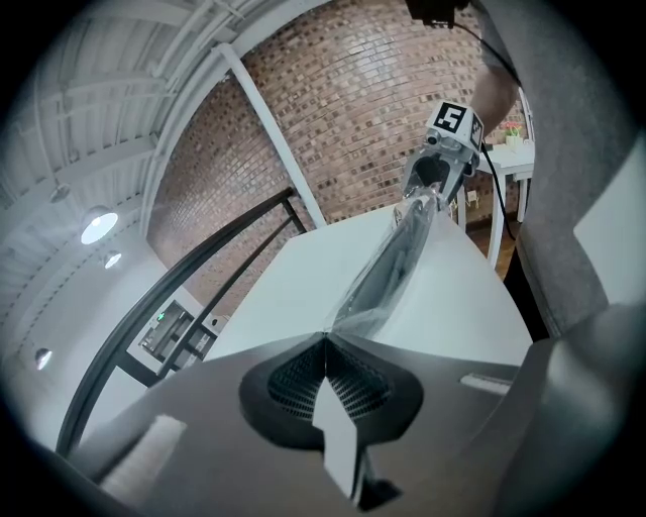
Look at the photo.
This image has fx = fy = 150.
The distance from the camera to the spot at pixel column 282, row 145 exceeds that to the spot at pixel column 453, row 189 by 84 cm.
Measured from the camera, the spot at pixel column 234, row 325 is 37 cm away.
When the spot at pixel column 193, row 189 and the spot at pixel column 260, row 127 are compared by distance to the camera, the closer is the spot at pixel column 260, row 127.
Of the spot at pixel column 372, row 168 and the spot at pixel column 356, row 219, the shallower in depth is the spot at pixel column 356, row 219.
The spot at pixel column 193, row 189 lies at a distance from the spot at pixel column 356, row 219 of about 240 cm.
